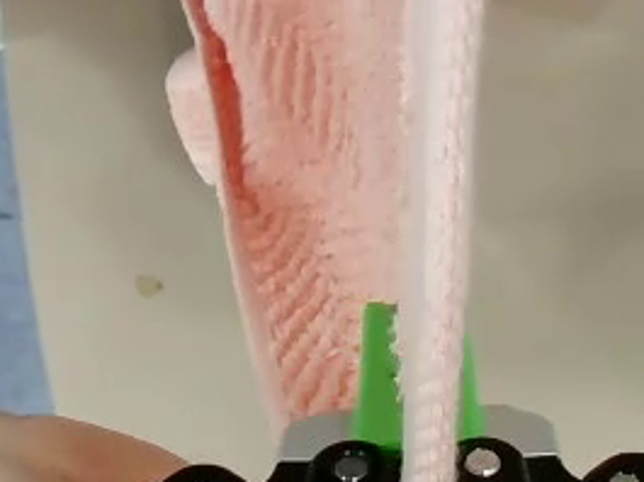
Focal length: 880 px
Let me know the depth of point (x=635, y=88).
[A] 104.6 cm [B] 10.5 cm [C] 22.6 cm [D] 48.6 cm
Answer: D
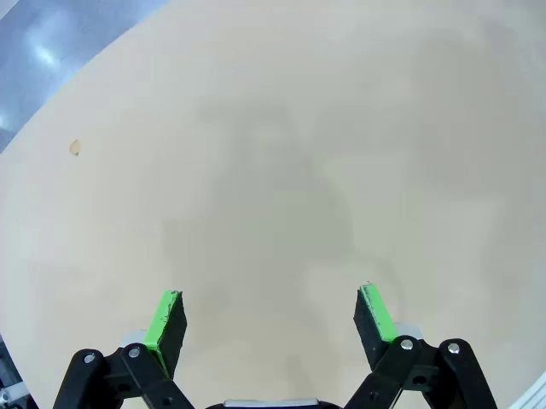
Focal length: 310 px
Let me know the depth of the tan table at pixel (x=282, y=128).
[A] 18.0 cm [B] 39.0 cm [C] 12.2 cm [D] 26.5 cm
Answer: D
